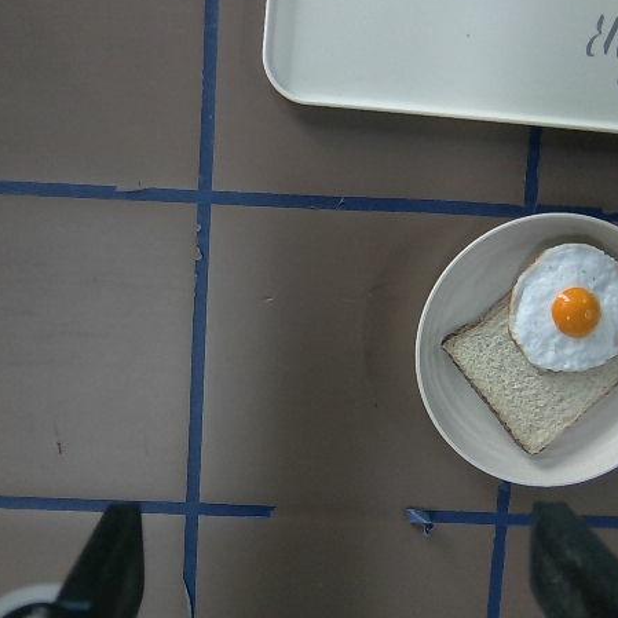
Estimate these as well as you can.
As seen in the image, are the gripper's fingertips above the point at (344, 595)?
yes
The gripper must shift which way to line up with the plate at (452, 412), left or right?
right
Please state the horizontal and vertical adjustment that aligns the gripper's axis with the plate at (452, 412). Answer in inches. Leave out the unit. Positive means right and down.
[4.5, 2.6]
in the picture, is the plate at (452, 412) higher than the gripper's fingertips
yes
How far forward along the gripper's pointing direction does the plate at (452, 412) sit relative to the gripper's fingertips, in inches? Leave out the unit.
12.1
